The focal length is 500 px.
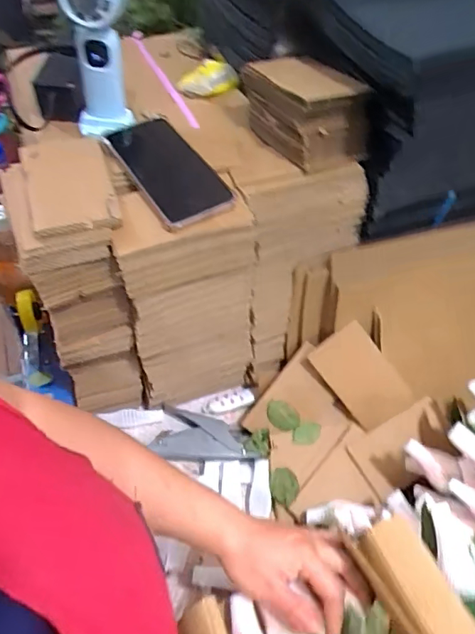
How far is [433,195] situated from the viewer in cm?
59.6

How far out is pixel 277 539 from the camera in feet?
1.406

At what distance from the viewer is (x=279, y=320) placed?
663 millimetres

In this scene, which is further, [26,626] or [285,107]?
[285,107]

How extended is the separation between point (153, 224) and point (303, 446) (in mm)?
354

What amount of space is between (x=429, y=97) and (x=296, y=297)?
10.75 inches

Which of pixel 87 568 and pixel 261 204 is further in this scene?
pixel 261 204

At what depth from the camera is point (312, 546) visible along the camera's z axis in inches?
16.99

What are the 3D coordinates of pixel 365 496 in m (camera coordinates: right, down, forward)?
(0.160, 0.224, 0.620)

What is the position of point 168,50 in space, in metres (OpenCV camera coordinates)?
(-0.112, -0.435, 0.809)

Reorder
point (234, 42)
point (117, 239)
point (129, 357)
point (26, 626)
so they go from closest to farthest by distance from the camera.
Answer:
point (26, 626) < point (117, 239) < point (129, 357) < point (234, 42)

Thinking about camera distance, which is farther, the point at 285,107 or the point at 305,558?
the point at 285,107

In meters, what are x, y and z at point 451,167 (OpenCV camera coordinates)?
(0.248, -0.173, 0.572)

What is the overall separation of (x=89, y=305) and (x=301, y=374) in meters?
0.293

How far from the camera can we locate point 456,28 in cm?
61.0

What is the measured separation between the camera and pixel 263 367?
71.7 centimetres

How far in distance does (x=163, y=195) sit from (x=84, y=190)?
0.126m

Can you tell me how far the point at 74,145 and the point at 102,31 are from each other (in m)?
0.123

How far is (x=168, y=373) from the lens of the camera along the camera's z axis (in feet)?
2.119

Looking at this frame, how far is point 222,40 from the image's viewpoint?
749 mm

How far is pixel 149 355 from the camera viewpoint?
0.605 m

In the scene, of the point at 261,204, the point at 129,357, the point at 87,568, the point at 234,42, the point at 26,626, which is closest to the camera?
the point at 26,626

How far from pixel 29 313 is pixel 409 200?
0.497m
